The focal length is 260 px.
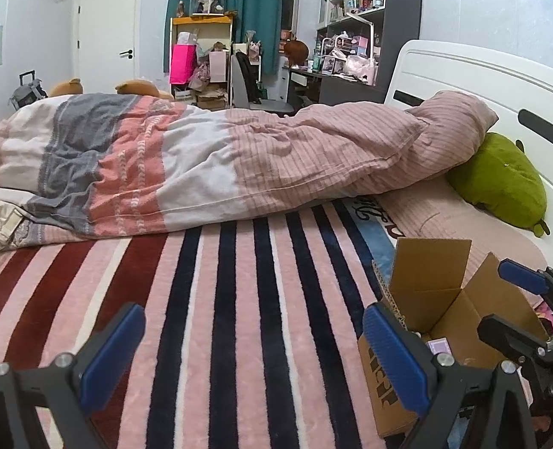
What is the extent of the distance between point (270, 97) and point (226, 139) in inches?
92.52

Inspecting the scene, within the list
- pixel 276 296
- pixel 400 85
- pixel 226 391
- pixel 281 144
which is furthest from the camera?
pixel 400 85

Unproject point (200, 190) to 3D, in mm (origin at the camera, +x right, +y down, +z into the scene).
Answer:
(-144, -65, 480)

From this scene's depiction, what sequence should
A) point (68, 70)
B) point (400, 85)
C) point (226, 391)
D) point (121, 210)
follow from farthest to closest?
point (68, 70) > point (400, 85) > point (121, 210) > point (226, 391)

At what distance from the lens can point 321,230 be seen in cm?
55.6

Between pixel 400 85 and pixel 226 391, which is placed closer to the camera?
pixel 226 391

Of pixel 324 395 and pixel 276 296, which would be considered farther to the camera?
pixel 276 296

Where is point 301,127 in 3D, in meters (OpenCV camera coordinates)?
(0.057, -0.213, 0.551)

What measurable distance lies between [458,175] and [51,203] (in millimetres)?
1017

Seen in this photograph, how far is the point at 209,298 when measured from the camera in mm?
373

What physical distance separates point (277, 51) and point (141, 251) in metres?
2.619

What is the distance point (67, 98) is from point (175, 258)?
0.532 m

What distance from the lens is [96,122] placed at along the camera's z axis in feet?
1.594

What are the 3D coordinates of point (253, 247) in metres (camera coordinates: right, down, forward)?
(-0.043, 0.043, 0.487)

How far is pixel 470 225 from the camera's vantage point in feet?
1.596

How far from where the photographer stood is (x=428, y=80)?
932mm

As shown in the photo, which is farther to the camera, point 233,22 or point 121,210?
point 233,22

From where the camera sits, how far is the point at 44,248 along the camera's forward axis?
0.372m

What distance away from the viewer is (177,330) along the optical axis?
316mm

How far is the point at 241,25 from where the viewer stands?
81.41 inches

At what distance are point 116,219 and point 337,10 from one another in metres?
2.308

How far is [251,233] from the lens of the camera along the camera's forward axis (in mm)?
521

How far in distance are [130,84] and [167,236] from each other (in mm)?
471
